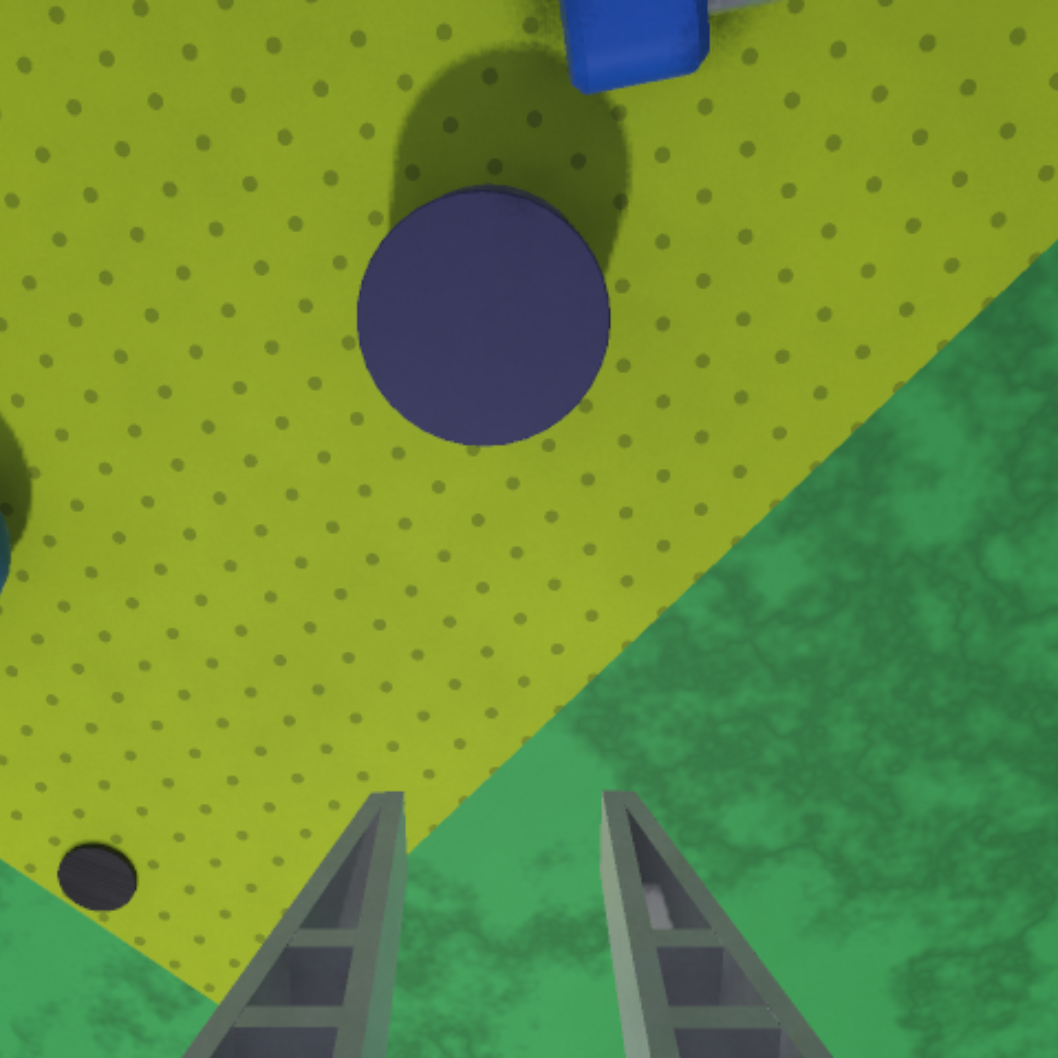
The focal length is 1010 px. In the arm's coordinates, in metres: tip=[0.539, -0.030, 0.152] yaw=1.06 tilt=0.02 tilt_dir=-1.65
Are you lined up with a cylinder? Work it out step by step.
Cylinder: at (483, 316)
Spot straight below the gripper: (512, 473)
Error right in the image: about -0.004 m
Error up in the image: about 0.040 m
Image right, in the arm's axes = (cos(yaw), sin(yaw)) = (cos(1.06), sin(1.06)) = (0.489, 0.872)
Image up, in the arm's axes = (-sin(yaw), cos(yaw)) = (-0.872, 0.489)
Move = error right * image right + error up * image up = -0.004 * (0.489, 0.872) + 0.040 * (-0.872, 0.489) = (-0.037, 0.016) m
Goal = tip + move = (0.539, -0.030) + (-0.037, 0.016) = (0.502, -0.014) m
Distance to move = sqrt((-0.037)^2 + 0.016^2) = 0.040 m
Lined up (within 0.02 m)? 0.040 >= 0.02, so no
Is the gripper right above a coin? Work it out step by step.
Coin: at (98, 878)
Spot straight below the gripper: (512, 473)
Error right in the image: about -0.108 m
Error up in the image: about -0.109 m
Image right, in the arm's axes = (cos(yaw), sin(yaw)) = (cos(1.06), sin(1.06)) = (0.489, 0.872)
Image up, in the arm's axes = (-sin(yaw), cos(yaw)) = (-0.872, 0.489)
Move = error right * image right + error up * image up = -0.108 * (0.489, 0.872) + (-0.109) * (-0.872, 0.489) = (0.042, -0.147) m
Goal = tip + move = (0.539, -0.030) + (0.042, -0.147) = (0.581, -0.177) m
Distance to move = sqrt(0.042^2 + (-0.147)^2) = 0.153 m
Lined up (within 0.02 m)? 0.153 >= 0.02, so no
